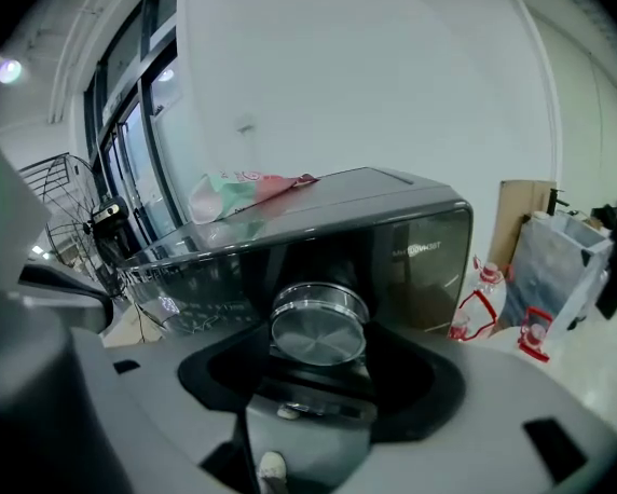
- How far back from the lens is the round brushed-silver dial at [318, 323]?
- 8.5cm
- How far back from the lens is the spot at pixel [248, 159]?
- 80.8cm
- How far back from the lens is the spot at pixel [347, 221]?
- 8.2cm
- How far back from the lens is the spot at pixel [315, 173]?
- 77.3cm
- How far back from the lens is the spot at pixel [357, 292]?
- 9.5cm
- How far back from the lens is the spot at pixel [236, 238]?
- 10.6cm
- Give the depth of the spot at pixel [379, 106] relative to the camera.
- 55.1cm
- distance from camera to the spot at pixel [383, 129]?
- 59.9cm
